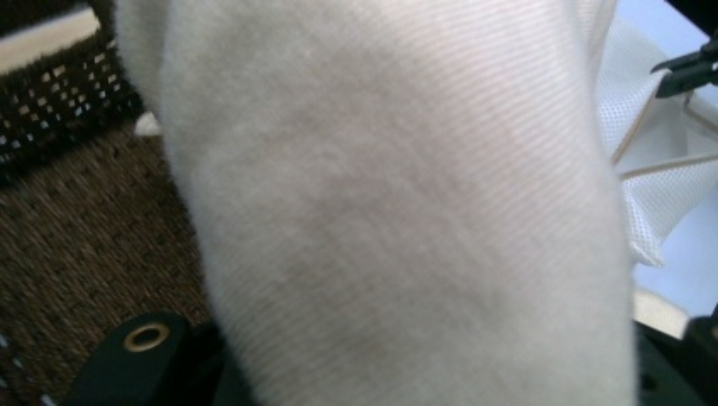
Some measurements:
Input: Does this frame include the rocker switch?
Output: no
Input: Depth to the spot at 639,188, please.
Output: 32 centimeters
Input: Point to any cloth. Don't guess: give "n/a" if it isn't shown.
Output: 398,210
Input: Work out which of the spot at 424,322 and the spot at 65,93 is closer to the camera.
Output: the spot at 424,322
